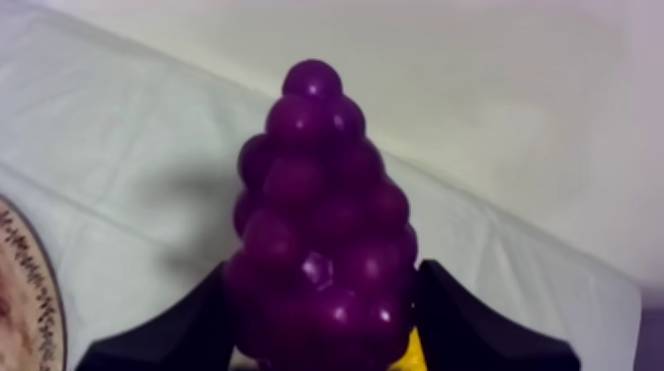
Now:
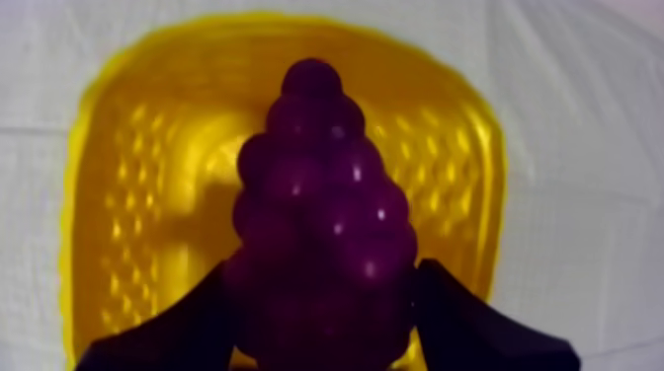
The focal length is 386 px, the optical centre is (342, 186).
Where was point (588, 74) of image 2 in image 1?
[534, 291]
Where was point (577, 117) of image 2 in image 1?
[520, 319]
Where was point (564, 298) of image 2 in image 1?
out of view
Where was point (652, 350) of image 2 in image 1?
out of view
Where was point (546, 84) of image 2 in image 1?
[504, 298]
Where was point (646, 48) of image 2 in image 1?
[585, 270]
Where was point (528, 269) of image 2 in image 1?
out of view
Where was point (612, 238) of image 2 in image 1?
out of view
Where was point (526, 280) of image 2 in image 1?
out of view
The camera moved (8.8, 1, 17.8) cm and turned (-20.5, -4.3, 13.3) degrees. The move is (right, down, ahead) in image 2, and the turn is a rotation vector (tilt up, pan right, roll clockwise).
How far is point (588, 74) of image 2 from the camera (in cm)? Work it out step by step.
Same point in image 1: (534, 291)
Lens distortion: too large to triangulate
Depth ~ 28.8 cm
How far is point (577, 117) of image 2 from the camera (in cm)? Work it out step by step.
Same point in image 1: (520, 319)
Lens distortion: too large to triangulate
Depth ~ 28.6 cm
